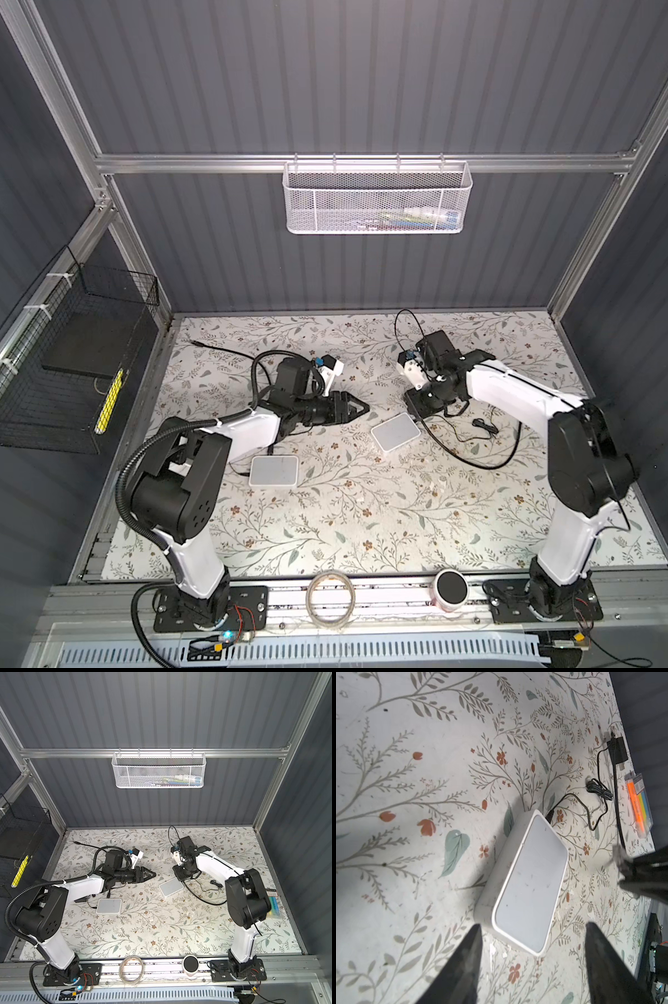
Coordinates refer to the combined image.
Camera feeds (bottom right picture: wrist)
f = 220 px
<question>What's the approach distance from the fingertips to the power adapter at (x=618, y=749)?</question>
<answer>About 38.0 cm along the axis.</answer>
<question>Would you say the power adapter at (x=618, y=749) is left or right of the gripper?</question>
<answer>Confirmed: right.</answer>
